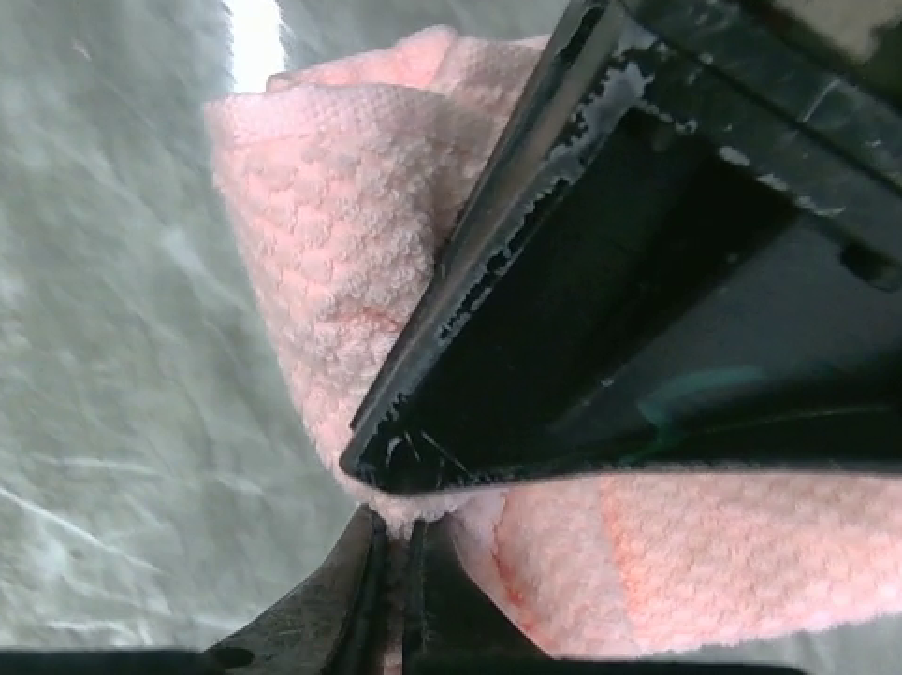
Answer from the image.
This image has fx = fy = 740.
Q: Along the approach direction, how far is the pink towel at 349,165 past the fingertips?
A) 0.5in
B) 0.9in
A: B
